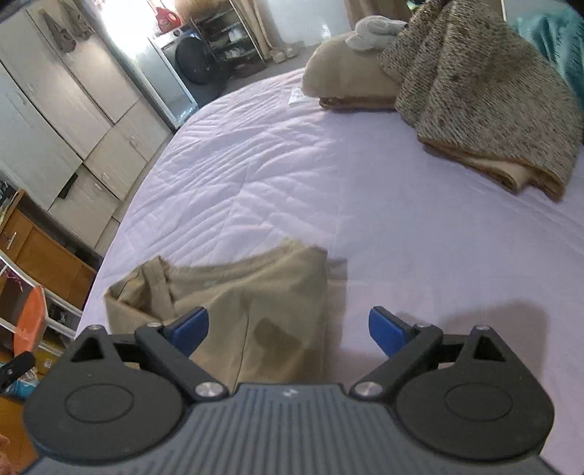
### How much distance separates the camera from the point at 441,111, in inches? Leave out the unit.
8.5

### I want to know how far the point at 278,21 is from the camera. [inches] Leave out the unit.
86.5

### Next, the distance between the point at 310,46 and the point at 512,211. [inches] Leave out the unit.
120.8

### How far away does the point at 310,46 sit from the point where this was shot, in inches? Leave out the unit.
93.7

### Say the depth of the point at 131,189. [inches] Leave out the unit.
62.7

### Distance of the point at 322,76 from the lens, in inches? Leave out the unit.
12.6

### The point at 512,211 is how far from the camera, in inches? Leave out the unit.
6.9

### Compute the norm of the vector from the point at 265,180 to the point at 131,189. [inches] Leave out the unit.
65.6

